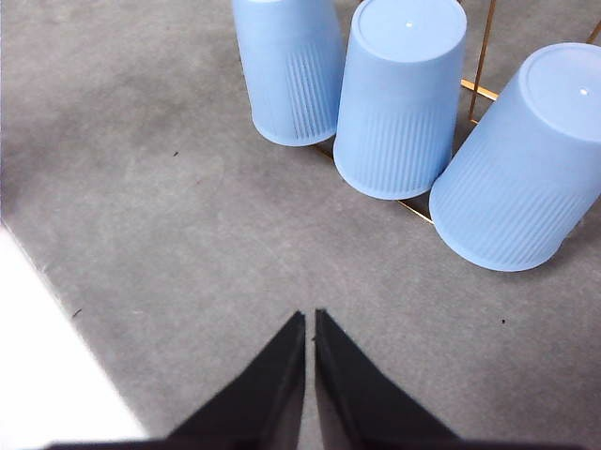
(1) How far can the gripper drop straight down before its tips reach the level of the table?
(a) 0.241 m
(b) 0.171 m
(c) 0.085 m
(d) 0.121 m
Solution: (b)
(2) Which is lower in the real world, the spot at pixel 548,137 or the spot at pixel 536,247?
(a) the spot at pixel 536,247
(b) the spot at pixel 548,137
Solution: (a)
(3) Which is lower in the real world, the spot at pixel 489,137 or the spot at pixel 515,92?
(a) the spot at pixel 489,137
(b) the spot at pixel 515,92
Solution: (a)
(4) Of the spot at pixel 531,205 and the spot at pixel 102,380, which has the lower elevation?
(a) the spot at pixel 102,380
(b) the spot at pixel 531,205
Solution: (a)
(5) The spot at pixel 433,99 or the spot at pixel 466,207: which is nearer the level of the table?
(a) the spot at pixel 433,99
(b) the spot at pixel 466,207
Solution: (b)
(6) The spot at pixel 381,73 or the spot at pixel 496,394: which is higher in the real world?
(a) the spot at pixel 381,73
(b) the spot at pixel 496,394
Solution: (a)
